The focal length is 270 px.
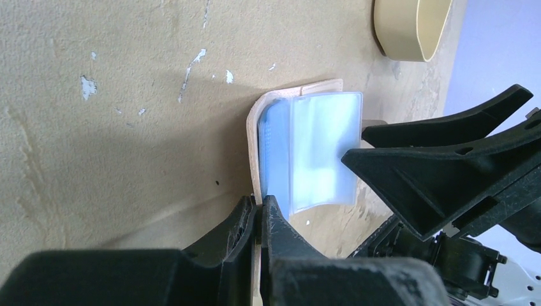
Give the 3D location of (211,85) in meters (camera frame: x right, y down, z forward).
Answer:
(-0.034, -0.038, 0.148)

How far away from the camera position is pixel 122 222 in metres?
0.129

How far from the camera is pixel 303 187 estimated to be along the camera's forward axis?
0.213m

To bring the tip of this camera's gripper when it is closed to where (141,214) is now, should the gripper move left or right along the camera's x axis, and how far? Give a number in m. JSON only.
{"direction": "left", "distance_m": 0.058}

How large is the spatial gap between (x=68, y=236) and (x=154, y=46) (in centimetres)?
8.9

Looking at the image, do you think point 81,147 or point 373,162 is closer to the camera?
point 81,147

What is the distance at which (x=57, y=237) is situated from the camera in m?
0.110

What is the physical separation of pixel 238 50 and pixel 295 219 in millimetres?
152

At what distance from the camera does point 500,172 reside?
0.153 metres

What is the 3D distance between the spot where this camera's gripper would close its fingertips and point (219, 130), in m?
0.048

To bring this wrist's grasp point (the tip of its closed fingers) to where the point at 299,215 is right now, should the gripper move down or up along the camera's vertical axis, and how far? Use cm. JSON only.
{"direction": "down", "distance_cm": 3.0}

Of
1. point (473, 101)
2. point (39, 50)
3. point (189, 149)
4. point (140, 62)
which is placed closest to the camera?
point (39, 50)

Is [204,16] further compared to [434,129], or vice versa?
[434,129]

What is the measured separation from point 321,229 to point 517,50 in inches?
22.57

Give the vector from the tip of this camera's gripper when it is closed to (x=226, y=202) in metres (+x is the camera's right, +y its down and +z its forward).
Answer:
(-0.023, 0.005, 0.028)

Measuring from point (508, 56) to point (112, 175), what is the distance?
0.723 metres

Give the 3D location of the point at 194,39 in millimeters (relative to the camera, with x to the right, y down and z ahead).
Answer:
(-40, -57, 135)

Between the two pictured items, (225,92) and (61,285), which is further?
(225,92)

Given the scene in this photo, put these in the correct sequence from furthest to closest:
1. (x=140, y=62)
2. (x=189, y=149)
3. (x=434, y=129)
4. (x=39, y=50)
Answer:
(x=434, y=129)
(x=189, y=149)
(x=140, y=62)
(x=39, y=50)

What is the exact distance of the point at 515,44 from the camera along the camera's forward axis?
0.538 meters

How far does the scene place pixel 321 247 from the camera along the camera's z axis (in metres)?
0.301

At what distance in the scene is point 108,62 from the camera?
10.9 centimetres

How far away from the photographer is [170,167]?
14.0 cm

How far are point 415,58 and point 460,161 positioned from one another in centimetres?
15.7

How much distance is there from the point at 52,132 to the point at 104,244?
0.055m

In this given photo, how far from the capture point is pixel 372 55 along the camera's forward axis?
0.286 m

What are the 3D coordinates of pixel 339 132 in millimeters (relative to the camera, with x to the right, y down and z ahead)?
(50, -18, 212)
